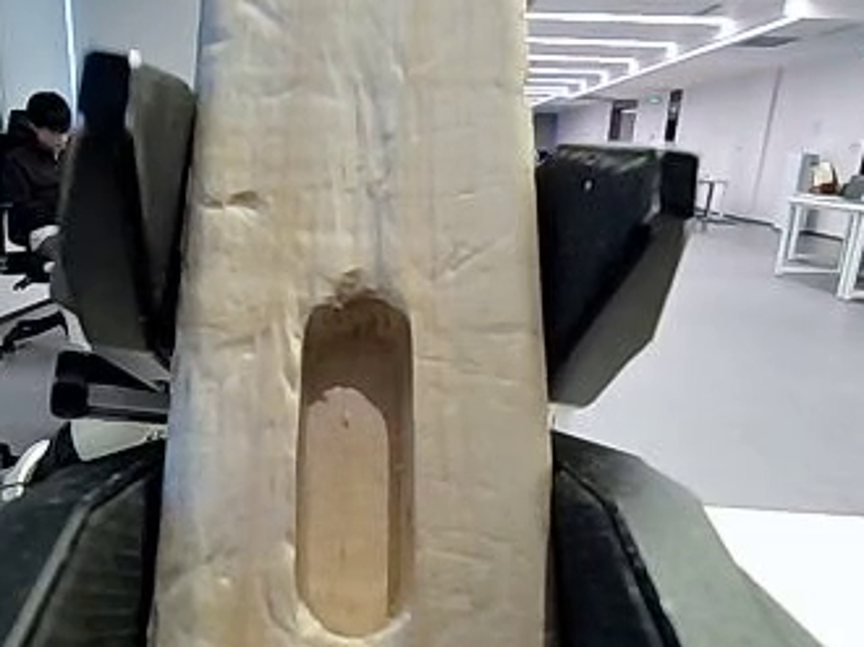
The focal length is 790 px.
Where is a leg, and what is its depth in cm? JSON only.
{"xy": [357, 459], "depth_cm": 8.2}
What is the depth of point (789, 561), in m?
0.645
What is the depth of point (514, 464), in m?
0.076
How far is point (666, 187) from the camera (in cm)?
7.1
